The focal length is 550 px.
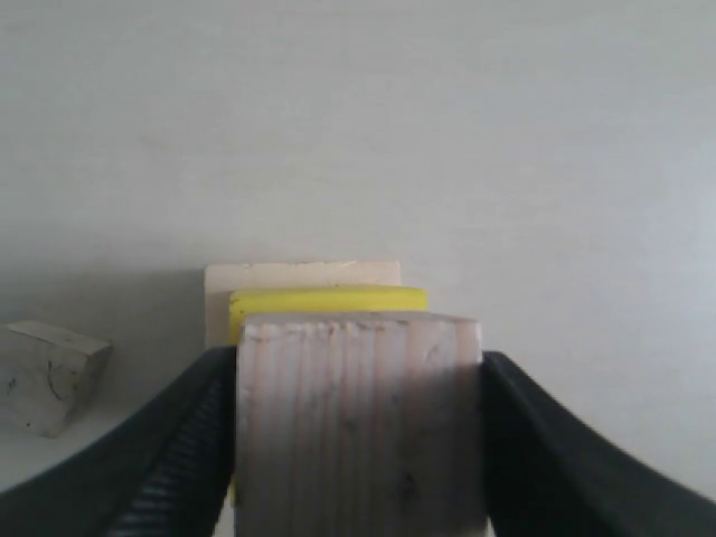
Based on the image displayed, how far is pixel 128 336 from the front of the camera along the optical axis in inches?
11.26

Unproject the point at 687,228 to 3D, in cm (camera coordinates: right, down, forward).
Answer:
(20.6, -0.9, 34.5)

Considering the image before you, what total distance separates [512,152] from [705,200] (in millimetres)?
130

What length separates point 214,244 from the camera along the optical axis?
0.30 metres

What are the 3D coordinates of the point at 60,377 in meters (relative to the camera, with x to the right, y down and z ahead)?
(-0.129, 0.059, 0.244)

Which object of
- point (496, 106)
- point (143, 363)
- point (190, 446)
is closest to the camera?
point (190, 446)

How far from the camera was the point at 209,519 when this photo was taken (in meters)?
0.10

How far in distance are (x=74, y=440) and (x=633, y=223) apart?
335mm

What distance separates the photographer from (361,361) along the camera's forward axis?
0.11 m

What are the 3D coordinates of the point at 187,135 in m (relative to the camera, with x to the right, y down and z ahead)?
(-0.090, -0.058, 0.297)

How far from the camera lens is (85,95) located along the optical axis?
0.29 meters

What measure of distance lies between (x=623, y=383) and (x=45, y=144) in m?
0.35

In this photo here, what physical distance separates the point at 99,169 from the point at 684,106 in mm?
348

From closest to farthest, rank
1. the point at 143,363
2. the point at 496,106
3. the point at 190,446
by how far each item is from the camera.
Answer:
the point at 190,446
the point at 143,363
the point at 496,106

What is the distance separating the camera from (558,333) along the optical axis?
32.7cm

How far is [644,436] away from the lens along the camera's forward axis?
0.33m

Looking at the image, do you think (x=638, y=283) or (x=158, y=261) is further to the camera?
(x=638, y=283)

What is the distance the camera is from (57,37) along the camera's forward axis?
0.948 ft

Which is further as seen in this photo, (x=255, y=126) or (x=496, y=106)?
(x=496, y=106)

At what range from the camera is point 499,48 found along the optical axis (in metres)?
0.33

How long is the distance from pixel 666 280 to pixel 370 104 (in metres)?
0.21

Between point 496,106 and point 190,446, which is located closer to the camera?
point 190,446

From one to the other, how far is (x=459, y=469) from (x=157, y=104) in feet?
0.84
